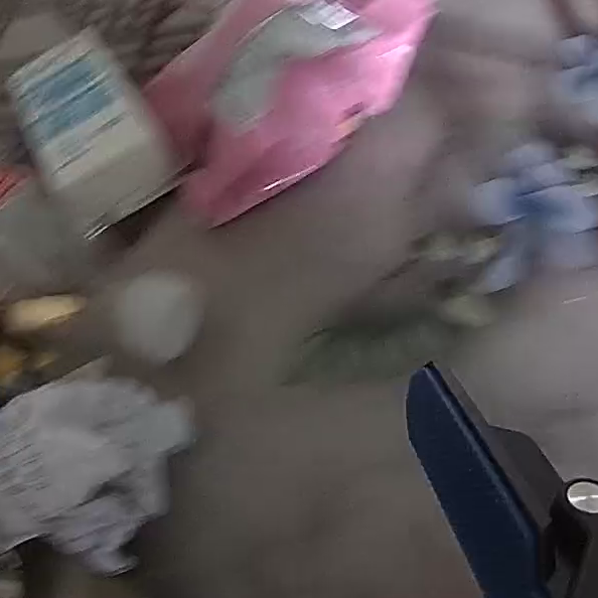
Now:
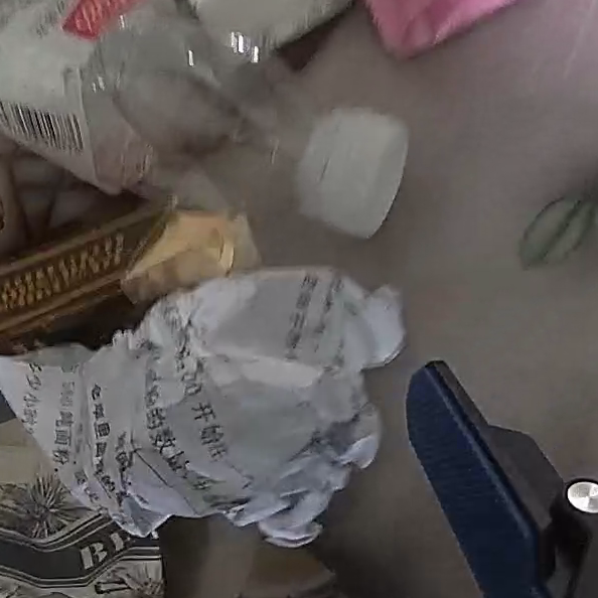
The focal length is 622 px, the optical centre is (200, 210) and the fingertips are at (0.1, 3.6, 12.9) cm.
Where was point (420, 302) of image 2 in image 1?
[207, 408]
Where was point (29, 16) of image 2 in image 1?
out of view
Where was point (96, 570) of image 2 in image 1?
out of view
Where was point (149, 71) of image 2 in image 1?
[18, 242]
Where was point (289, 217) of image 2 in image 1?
[120, 348]
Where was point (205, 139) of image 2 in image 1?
[57, 291]
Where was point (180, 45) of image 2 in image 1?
[42, 223]
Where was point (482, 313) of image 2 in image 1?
[250, 416]
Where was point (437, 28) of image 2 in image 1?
[239, 204]
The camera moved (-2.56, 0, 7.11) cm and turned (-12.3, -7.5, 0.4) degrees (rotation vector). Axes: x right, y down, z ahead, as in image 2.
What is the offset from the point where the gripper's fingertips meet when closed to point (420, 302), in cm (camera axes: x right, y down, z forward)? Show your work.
Same point in image 1: (207, 408)
Lens distortion: too large to triangulate
Depth by eye ≈ 15.5 cm
Right of the camera ≈ 5.8 cm
Down from the camera ≈ 2.4 cm
From the fingertips = (right, down, depth) − fingertips = (5.8, 2.4, 15.5) − (0.1, 3.6, 12.9) = (5.7, -1.2, 2.6) cm
Between the fingers? no
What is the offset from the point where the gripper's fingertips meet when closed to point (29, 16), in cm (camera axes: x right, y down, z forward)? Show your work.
Same point in image 1: out of view, so can't triangulate
Depth by eye ≈ 18.8 cm
Right of the camera ≈ -5.5 cm
Down from the camera ≈ -6.3 cm
From the fingertips = (right, down, depth) − fingertips = (-5.5, -6.3, 18.8) − (0.1, 3.6, 12.9) = (-5.6, -9.9, 5.9) cm
Between the fingers? no
